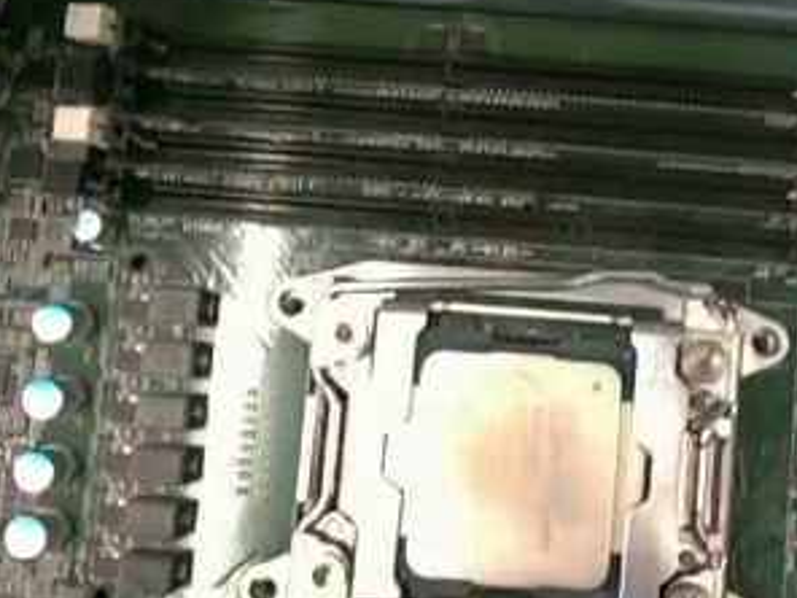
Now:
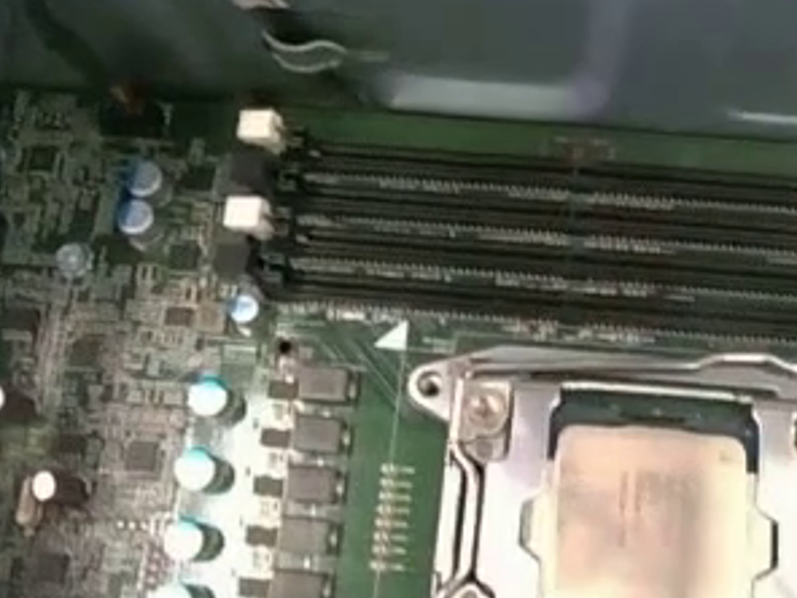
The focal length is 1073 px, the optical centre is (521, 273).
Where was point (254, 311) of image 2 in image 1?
[98, 227]
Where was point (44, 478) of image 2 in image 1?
out of view
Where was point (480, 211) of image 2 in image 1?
[345, 112]
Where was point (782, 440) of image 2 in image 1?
[661, 366]
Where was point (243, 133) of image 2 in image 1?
[71, 31]
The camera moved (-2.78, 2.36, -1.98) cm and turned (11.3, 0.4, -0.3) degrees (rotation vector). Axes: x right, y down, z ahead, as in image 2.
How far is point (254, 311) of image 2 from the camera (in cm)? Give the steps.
Same point in image 1: (98, 227)
Lens distortion: small
Without the rotation = (98, 227) rotated by (-11.3, -0.4, 0.3) degrees = (84, 438)
Parallax in x = 84 - 254 = -170 px
Pixels from centre = 84 - 521 = -437 px
Depth = (focal length * move right - pixels from centre * move ahead) / parallax = (1073 * (-2.78) - (-437) * (-1.98)) / (-170) = (-2982.94 - 865.26) / (-170) = -3848.2 / (-170) = 22.6 cm
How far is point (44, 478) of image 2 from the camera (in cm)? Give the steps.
Same point in image 1: out of view, so can't triangulate
Estimated depth ~ 21.0 cm
